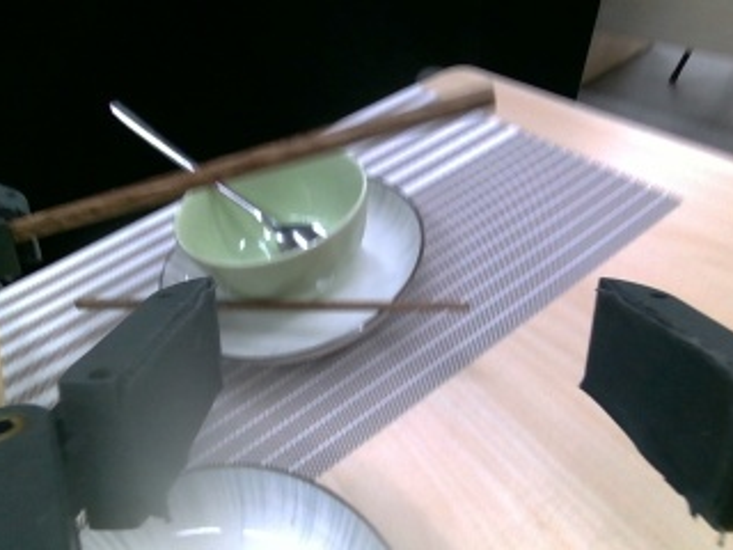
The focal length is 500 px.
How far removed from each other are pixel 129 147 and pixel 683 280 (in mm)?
1234

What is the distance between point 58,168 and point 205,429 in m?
1.10

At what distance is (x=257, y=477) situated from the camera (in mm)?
217

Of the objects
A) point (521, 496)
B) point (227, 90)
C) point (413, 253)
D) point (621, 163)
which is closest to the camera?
point (521, 496)

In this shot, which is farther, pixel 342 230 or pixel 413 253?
pixel 413 253

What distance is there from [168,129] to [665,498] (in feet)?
4.27

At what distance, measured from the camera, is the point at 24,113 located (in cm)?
103.4

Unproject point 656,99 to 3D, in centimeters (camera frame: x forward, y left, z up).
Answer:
(166.9, -97.2, 58.9)

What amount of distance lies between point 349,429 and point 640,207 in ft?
0.85

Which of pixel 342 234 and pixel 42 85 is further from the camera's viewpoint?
pixel 42 85

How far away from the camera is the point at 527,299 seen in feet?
1.03

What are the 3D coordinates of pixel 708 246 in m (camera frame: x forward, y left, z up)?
(0.321, -0.220, 0.018)

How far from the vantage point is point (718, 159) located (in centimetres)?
38.1

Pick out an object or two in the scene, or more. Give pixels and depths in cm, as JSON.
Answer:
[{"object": "saucer", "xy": [381, 269], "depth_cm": 34.3}]

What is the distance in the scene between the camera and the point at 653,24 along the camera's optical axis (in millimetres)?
1408

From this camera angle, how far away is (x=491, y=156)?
42.9cm

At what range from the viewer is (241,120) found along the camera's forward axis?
1.36 m

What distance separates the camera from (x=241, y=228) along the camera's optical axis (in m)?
0.35
